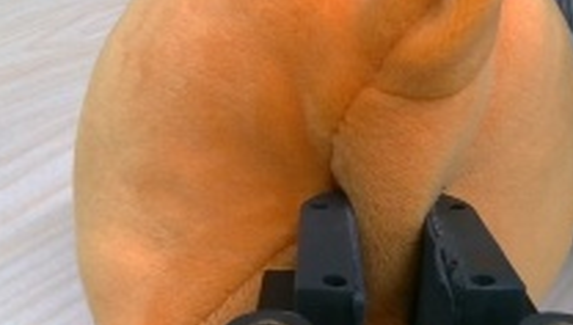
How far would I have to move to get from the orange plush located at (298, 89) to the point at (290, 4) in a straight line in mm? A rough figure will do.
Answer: 13 millimetres
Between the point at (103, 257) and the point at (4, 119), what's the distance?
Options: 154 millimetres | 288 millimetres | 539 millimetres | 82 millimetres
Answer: 154 millimetres
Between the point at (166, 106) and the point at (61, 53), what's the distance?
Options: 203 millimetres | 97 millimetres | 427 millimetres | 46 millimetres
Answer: 203 millimetres
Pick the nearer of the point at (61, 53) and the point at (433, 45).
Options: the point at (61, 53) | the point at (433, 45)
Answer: the point at (433, 45)
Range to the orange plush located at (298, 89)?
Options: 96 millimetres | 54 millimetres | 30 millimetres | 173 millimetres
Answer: 96 millimetres
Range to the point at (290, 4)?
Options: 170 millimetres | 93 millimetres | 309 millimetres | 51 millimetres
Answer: 93 millimetres
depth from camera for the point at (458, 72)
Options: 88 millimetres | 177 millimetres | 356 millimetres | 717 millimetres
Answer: 88 millimetres
